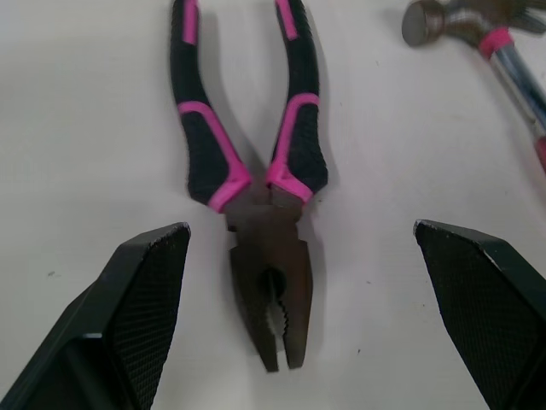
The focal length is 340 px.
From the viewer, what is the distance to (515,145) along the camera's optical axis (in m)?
0.15

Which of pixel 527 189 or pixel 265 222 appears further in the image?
pixel 527 189

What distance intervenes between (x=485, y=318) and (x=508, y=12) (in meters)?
0.16

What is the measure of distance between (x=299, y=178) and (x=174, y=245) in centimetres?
5.0

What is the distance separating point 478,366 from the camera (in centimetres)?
7.3

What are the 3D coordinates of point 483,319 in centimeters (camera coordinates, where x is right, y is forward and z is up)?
(4.5, 7.1, -2.4)

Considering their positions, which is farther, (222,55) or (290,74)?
(222,55)

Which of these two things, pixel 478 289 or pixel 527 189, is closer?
pixel 478 289

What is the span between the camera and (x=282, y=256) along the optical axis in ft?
0.38

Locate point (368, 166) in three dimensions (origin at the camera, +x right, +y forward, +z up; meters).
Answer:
(0.040, 0.140, 0.016)

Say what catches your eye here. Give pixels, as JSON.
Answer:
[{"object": "black-and-pink pliers", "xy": [256, 188]}]

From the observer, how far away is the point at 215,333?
116 millimetres

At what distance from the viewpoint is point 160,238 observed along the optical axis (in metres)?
0.08

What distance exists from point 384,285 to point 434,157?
0.06 metres

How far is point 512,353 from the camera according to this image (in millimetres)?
62

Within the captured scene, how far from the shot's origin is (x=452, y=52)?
166mm

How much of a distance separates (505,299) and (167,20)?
0.17 m

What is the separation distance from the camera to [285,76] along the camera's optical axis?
15.2 centimetres
